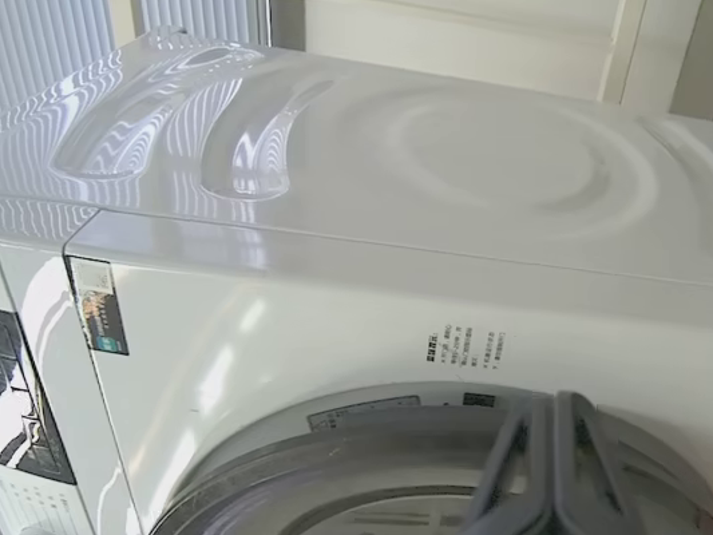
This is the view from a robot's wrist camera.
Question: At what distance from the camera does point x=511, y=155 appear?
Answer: 0.643 meters.

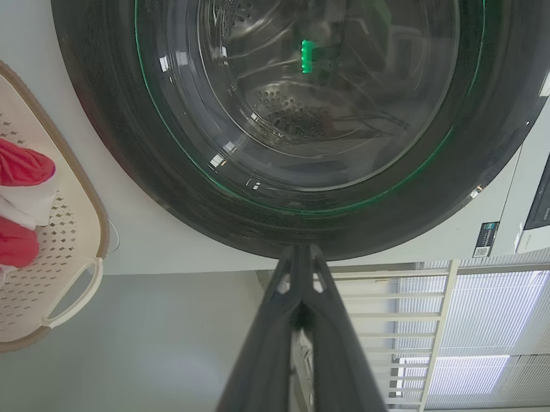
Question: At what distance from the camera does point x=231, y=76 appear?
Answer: 0.391 meters.

